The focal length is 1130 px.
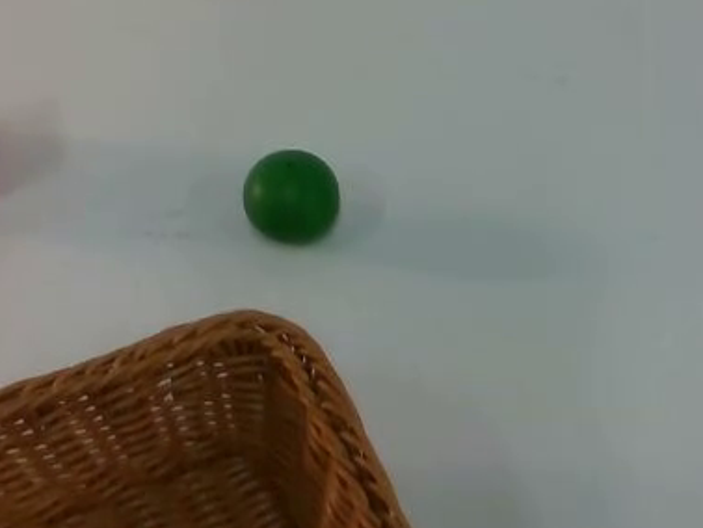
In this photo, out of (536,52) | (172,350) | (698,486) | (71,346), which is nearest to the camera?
(172,350)

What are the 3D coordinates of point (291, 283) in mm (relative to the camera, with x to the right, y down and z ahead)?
(-28, 9, 531)

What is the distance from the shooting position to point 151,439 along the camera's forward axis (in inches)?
17.74

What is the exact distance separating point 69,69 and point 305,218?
18.1 cm

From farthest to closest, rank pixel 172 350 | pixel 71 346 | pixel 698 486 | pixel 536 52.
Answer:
pixel 536 52 → pixel 71 346 → pixel 698 486 → pixel 172 350

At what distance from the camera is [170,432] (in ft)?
1.483

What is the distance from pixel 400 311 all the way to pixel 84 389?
0.510 ft

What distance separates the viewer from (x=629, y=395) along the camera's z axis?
0.487 m

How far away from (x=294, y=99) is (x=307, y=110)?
1.1cm

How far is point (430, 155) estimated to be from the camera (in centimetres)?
57.8

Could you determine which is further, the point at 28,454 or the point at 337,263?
the point at 337,263

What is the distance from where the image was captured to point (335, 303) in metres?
0.523

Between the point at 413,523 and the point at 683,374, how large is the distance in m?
0.139

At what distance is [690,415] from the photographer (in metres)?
0.480

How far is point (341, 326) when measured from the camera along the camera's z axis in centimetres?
51.5

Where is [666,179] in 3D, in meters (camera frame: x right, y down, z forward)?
(0.158, -0.043, 0.563)

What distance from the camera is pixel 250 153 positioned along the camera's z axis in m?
0.583

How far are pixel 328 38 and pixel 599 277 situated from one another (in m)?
0.212

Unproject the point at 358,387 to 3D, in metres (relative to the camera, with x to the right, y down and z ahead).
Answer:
(0.003, 0.054, 0.495)

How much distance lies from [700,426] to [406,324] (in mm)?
137

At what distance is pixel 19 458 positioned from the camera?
43.2 centimetres

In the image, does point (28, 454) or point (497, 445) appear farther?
point (497, 445)

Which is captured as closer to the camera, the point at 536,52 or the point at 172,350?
the point at 172,350
